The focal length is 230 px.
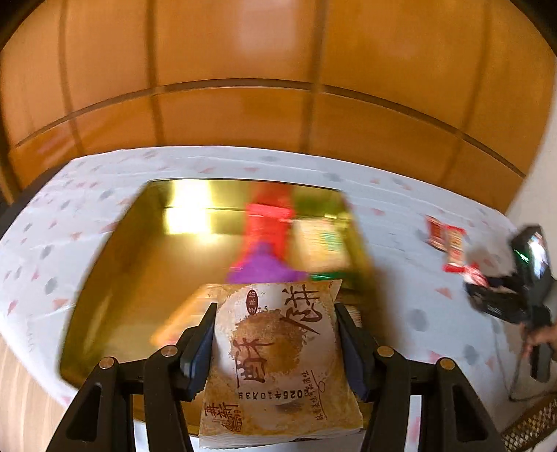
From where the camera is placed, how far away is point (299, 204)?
318 millimetres

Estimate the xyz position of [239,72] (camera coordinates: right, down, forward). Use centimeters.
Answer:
(-8.4, -33.7, 40.4)

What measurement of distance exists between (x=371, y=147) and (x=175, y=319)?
521 mm

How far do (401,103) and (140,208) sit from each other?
54.4 cm

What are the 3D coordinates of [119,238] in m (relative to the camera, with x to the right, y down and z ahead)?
(-0.190, 0.011, 0.221)

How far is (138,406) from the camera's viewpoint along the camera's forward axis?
0.402ft

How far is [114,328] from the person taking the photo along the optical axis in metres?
0.17

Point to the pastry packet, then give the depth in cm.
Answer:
(278, 361), 8.0 cm

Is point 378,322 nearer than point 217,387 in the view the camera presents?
No

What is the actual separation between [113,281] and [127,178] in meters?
0.28

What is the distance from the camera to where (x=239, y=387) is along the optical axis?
72 millimetres

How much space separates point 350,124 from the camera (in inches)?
18.13

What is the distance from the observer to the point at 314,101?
0.44 meters

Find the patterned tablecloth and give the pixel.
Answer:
(62,218)

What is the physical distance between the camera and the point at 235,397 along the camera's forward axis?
69mm

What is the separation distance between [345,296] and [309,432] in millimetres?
182

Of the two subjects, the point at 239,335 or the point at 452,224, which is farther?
the point at 452,224

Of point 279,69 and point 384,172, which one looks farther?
point 384,172

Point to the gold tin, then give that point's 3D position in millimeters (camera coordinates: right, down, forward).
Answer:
(142,270), at (-165, 50, 235)

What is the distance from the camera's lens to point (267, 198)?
1.022 feet
